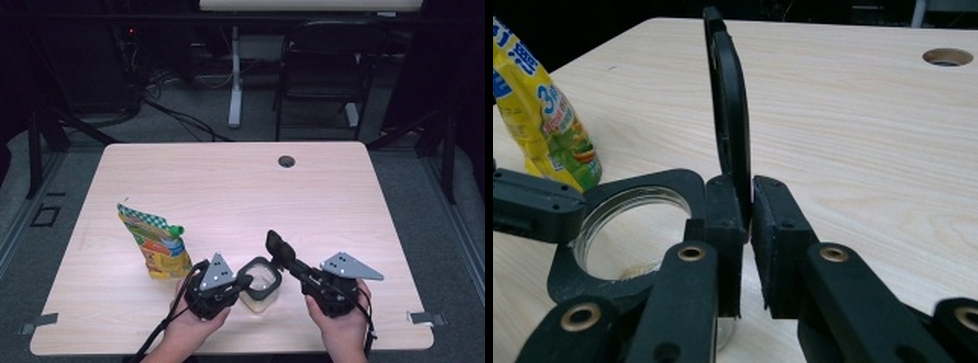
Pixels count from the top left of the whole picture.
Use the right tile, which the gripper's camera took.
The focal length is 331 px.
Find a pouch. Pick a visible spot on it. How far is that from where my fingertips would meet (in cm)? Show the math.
Where the fingertips would meet: at (741, 200), depth ≈ 11.2 cm
Pouch: at (531, 97), depth ≈ 24.5 cm
Forward = object depth − fingertip depth = 24.5 − 11.2 = 13.3 cm
Right of the fingertips ≈ -14.6 cm
Down from the fingertips ≈ -6.9 cm
Straight-line distance = √(forward² + right² + down²) = √(13.3² + (-14.6)² + (-6.9)²) = 20.9 cm
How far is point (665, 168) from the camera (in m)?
0.32
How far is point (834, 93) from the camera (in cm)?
36.3
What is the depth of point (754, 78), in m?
0.42
